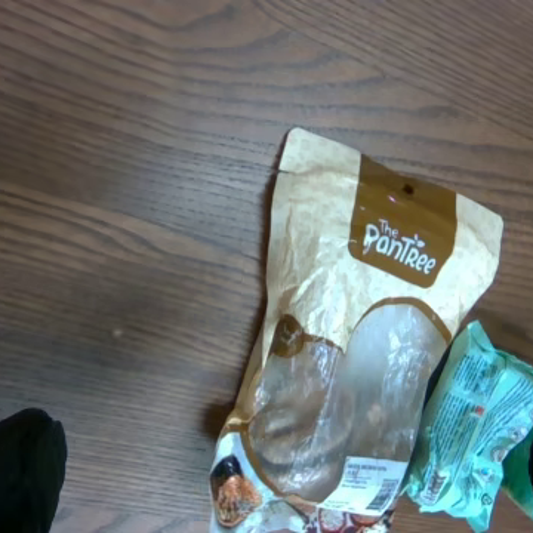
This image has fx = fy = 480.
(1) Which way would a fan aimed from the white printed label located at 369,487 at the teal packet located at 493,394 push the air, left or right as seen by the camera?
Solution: Right.
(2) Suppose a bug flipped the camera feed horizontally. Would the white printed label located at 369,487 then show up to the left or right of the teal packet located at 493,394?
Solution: Right.
